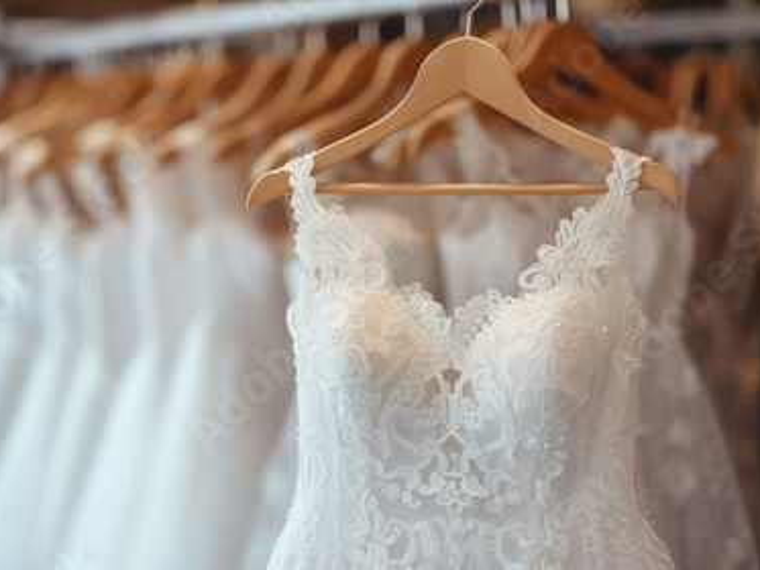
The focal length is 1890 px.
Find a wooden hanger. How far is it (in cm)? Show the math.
Location: (439, 90)
Opposite edges: (255, 184), (663, 167)
Size in the image = √((663 − 255)² + (184 − 167)²) = 408 px
Real size ≈ 41.1 cm
Depth = focal length × real size ÷ size in the image = 1890 × 41.1 ÷ 408 = 190.4 cm
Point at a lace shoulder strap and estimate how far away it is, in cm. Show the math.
Location: (589, 231)
Opposite edges: (538, 290), (646, 157)
Size in the image = √((646 − 538)² + (290 − 157)²) = 171 px
Real size ≈ 17.3 cm
Depth = focal length × real size ÷ size in the image = 1890 × 17.3 ÷ 171 = 191.2 cm
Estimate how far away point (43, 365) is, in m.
2.788
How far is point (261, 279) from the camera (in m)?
2.567
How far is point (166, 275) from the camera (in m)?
2.623
